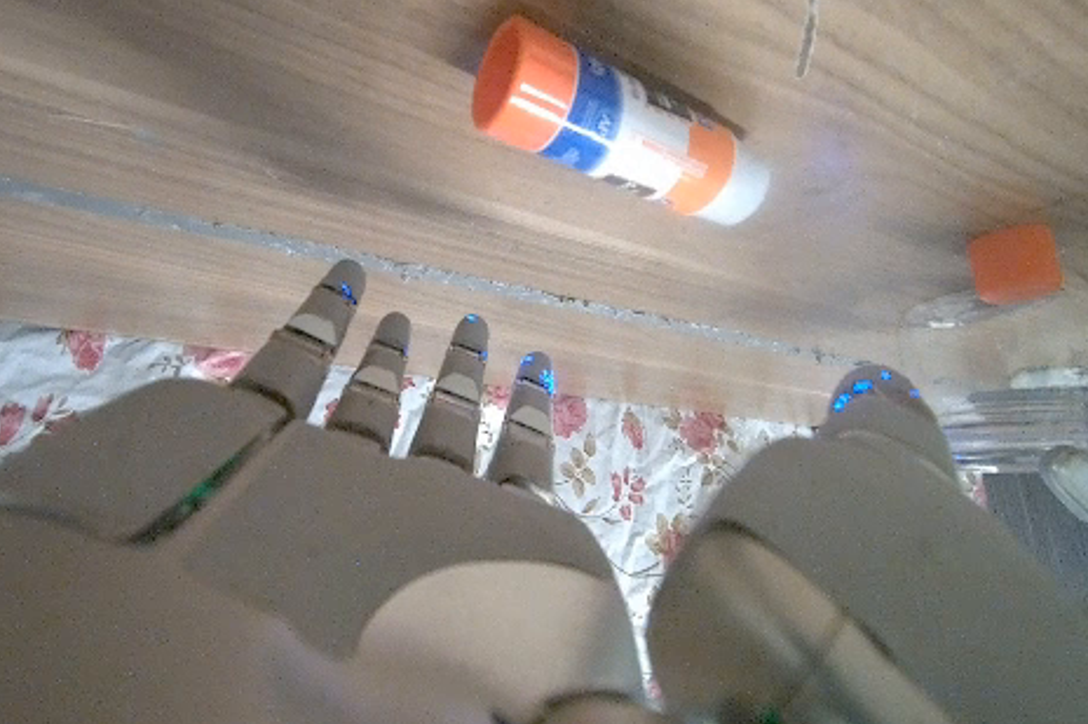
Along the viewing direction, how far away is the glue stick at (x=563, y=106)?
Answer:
Looks like 12.9 centimeters.
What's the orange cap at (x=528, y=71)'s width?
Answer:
Close to 2.5 centimeters.
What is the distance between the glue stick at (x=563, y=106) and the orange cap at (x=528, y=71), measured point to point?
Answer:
roughly 1.2 centimeters
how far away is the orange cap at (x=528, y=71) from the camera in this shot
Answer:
The depth is 12.3 centimeters.
